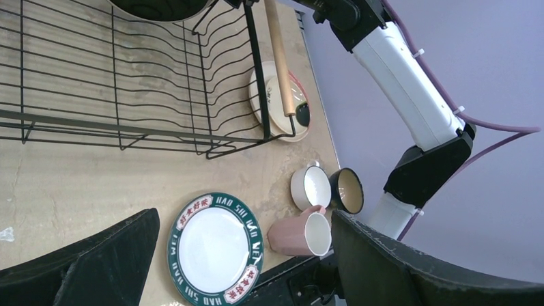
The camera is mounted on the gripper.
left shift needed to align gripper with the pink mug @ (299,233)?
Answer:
Nope.
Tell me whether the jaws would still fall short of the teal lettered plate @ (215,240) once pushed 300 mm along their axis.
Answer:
Nope.
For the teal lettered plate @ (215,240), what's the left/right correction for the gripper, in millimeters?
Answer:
Left by 71 mm.
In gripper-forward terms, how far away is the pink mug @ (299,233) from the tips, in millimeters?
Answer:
191 mm.
